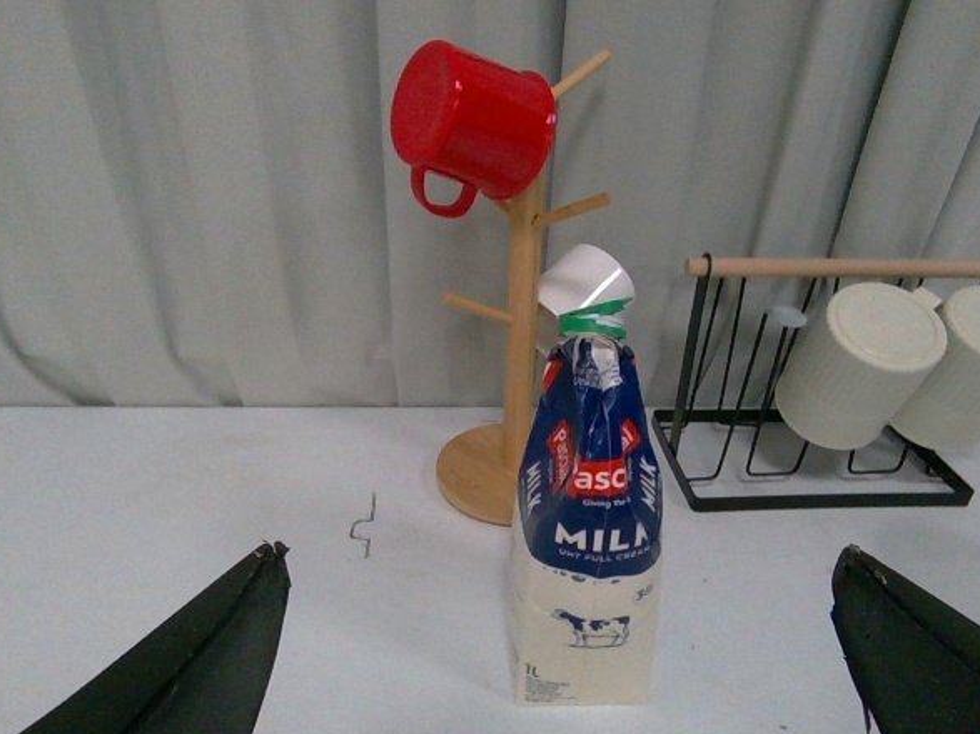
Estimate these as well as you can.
Given the wrist camera frame, should the end effector be moved up or down to point directly at the cup near x=474, y=120?
up

Along the direction of approach, how far does the cup near x=474, y=120 lie ahead of the tips, in meters? Digits only.
0.298

The cup near x=474, y=120 sits on which side of the fingers, left or right?
left

